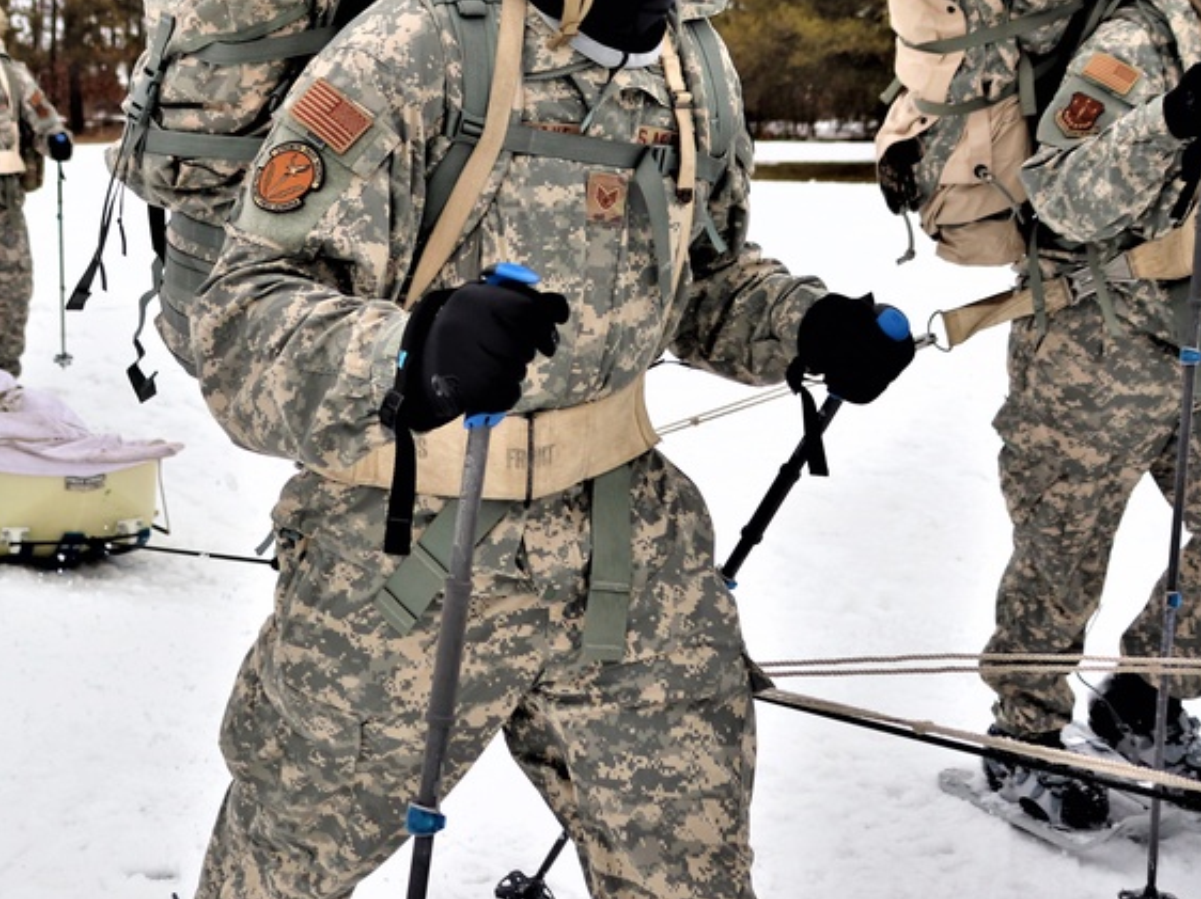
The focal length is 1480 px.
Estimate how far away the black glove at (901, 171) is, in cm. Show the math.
Edges: (901, 139), (900, 214)
Actual span ≈ 25.1 cm
Apparent span = sqrt((901 - 900)^2 + (214 - 139)^2) = 75 px
Depth = focal length * actual span / apparent span = 1480 * 25.1 / 75 = 495.3 cm
